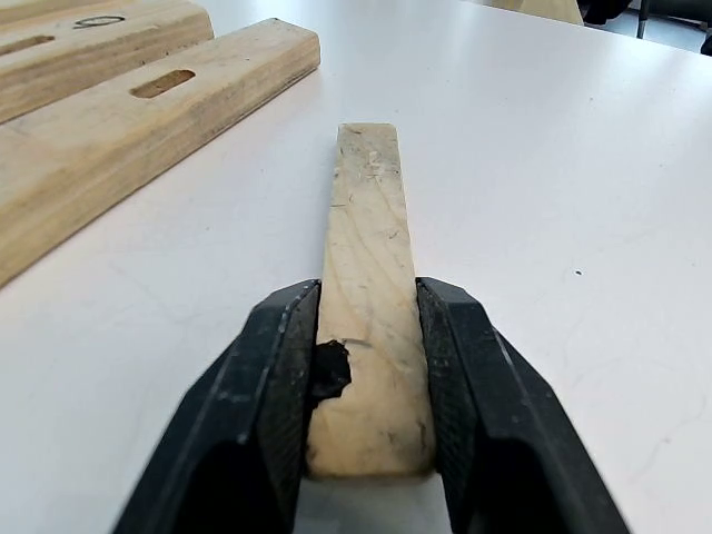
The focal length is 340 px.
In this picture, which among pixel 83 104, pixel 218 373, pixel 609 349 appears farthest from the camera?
pixel 83 104

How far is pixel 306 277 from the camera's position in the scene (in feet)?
0.412

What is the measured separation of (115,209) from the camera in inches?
5.62

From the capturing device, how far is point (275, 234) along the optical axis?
0.455 ft

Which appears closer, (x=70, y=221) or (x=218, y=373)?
(x=218, y=373)

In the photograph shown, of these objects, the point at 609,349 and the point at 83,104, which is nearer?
the point at 609,349

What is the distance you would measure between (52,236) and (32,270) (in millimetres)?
14

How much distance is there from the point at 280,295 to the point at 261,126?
15.2cm

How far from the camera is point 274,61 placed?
0.689 feet

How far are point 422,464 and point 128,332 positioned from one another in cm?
9.6

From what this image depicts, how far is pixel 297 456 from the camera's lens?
6.7 cm

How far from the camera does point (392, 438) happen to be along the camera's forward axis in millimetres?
71

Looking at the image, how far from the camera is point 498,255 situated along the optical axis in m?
0.136

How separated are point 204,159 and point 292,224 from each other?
0.068 m

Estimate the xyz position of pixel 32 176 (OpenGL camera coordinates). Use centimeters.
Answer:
(-11.4, 3.6, -11.6)

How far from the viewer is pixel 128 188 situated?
14.6 cm

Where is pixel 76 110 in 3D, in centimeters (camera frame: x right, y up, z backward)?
(-12.6, 7.4, -14.7)

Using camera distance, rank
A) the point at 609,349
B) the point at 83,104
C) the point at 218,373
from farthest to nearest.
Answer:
the point at 83,104
the point at 609,349
the point at 218,373

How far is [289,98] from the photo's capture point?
0.736ft

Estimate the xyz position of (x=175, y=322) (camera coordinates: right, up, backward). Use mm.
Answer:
(-61, -14, -110)

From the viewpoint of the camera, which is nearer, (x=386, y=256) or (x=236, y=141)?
(x=386, y=256)

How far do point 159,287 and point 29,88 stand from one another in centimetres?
15.5

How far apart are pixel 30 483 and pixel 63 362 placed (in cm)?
3.3
